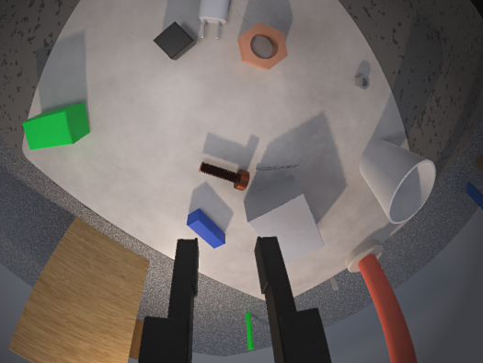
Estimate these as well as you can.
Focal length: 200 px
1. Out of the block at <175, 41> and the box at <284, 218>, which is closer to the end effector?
The box
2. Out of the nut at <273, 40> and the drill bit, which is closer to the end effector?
The drill bit
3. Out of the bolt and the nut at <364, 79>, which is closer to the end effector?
The bolt
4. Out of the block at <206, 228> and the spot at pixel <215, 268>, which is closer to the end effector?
The block at <206, 228>
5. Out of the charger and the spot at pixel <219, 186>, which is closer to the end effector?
The spot at pixel <219, 186>
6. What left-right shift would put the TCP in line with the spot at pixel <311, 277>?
Right by 0.204 m
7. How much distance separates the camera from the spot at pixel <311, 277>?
0.369 m
